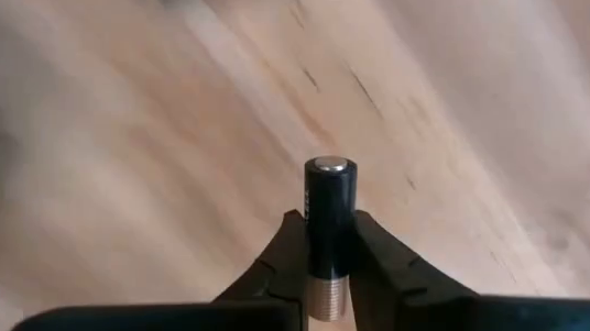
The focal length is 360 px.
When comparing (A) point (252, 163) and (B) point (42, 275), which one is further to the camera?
(B) point (42, 275)

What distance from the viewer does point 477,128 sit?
0.141 m

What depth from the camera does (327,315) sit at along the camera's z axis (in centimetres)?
9.6

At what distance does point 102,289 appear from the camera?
17.3 centimetres

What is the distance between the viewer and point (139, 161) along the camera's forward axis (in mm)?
150

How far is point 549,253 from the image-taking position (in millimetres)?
158

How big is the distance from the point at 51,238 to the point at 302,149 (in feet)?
0.411

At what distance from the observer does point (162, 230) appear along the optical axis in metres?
0.161

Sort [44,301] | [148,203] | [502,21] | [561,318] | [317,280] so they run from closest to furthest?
1. [561,318]
2. [317,280]
3. [502,21]
4. [148,203]
5. [44,301]

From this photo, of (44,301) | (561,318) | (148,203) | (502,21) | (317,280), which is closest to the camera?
(561,318)

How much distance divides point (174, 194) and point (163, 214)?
1.2 centimetres

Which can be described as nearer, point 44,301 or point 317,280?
point 317,280

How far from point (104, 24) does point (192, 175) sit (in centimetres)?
6.6

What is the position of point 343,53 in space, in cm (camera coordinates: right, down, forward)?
(1.8, -4.2, 13.4)

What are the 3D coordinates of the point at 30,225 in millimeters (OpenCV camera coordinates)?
(-123, 28, 163)

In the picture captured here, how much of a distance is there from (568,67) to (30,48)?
0.204 metres

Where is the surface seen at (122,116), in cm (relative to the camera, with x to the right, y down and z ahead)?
(-7.0, -2.0, 14.4)

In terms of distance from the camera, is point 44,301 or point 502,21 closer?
point 502,21

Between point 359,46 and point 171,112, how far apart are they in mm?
78

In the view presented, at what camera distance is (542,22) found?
0.127 metres

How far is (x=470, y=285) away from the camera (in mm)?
165

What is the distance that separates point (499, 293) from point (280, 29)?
154mm

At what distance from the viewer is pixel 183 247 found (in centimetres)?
16.4
